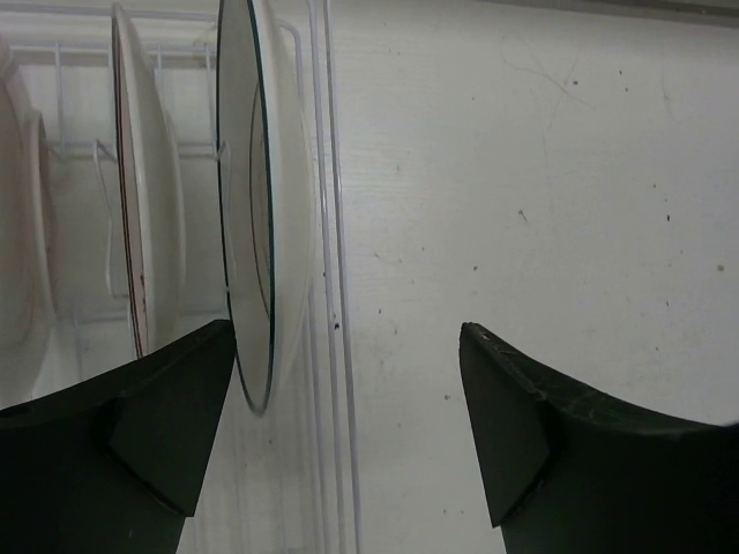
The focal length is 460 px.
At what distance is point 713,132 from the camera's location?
1.306ft

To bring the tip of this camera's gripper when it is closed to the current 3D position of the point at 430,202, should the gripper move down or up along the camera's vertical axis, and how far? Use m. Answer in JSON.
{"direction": "up", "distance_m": 0.077}

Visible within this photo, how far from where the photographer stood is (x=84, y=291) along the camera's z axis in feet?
0.992

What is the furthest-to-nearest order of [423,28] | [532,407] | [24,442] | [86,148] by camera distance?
1. [423,28]
2. [86,148]
3. [532,407]
4. [24,442]

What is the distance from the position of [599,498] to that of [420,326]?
0.289m

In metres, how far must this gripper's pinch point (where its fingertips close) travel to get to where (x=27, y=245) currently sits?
0.141

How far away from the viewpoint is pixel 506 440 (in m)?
0.099

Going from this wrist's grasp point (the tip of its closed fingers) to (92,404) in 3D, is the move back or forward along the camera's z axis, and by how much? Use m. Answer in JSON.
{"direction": "back", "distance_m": 0.070}

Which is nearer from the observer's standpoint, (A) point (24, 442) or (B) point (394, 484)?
(A) point (24, 442)

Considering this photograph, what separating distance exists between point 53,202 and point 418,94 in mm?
268

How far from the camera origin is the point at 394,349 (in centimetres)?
34.7

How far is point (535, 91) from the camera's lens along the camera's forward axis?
36.3 centimetres

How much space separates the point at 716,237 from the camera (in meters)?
0.402

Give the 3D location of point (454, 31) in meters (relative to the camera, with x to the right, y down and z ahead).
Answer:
(0.073, -0.194, 0.348)

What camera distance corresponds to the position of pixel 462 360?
0.476 feet

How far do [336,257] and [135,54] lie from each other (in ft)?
0.650

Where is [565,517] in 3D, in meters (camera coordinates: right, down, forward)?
(0.033, 0.038, 0.073)

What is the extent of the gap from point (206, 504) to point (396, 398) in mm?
157

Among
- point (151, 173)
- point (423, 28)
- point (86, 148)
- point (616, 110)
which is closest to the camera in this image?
point (151, 173)

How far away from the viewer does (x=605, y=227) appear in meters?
0.380

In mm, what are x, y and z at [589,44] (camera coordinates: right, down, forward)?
(189, -196, 371)

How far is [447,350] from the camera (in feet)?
1.165

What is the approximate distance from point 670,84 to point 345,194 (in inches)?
11.92

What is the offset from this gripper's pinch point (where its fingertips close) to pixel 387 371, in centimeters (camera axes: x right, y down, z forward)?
(2.6, 5.2, 19.7)

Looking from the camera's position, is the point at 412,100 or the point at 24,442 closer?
the point at 24,442

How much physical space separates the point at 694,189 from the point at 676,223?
35 mm
